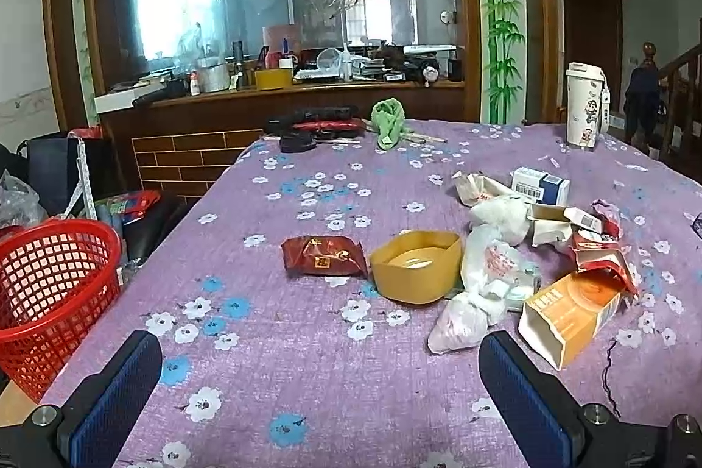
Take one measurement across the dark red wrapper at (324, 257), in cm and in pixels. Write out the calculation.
True size ≈ 3.5 cm
Edges: (324, 276), (325, 235)
Apparent size = √((325 − 324)² + (276 − 235)²) = 41 px
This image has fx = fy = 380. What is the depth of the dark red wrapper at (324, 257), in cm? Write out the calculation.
Depth = focal length × true size / apparent size = 380 × 3.5 / 41 = 32.4 cm
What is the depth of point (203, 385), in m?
0.221
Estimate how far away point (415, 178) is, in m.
0.528
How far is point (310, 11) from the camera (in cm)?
104.4
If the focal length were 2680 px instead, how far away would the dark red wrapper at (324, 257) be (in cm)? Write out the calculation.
Depth = focal length × true size / apparent size = 2680 × 3.5 / 41 = 228.8 cm
